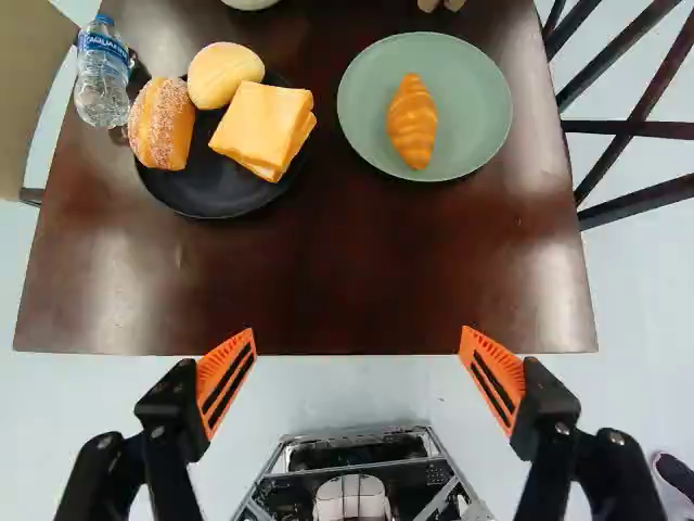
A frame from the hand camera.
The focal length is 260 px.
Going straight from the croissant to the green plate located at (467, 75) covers fifteen centimetres.
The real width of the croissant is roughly seven centimetres.
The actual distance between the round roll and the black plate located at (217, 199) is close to seventeen centimetres.
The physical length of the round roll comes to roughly eleven centimetres.
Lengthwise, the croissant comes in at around thirteen centimetres.
